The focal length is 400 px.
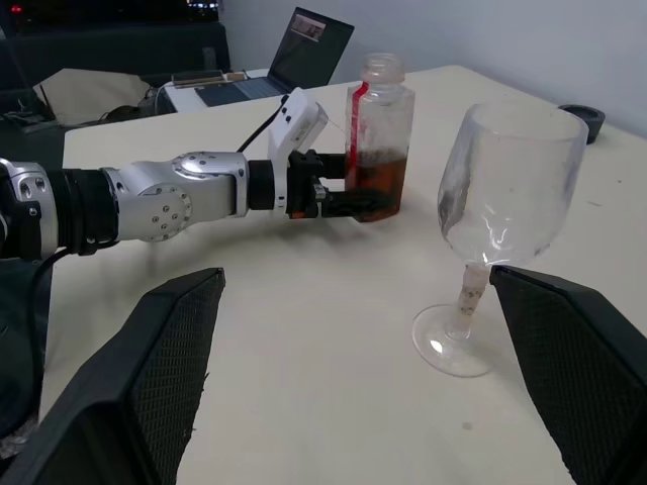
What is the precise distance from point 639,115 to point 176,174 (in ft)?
2.085

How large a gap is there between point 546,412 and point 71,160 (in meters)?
0.595

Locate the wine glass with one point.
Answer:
(505, 182)

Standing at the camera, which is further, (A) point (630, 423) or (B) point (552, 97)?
(B) point (552, 97)

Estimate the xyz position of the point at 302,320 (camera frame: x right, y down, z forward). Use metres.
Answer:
(-0.012, 0.061, 0.317)

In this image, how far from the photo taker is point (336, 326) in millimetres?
312

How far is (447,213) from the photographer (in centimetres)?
22.3

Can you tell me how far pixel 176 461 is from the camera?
2.77 inches

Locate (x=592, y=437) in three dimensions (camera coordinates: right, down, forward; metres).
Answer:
(0.047, 0.033, 0.066)

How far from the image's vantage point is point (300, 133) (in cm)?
32.1

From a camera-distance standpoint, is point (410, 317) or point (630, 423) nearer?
point (630, 423)

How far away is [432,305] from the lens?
327mm

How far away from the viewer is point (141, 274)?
0.357m

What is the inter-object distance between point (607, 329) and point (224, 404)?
242 mm

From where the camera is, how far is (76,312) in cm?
32.4

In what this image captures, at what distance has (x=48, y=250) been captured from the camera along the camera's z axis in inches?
11.09

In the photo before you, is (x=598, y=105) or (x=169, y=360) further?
(x=598, y=105)

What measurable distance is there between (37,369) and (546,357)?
35.1 centimetres
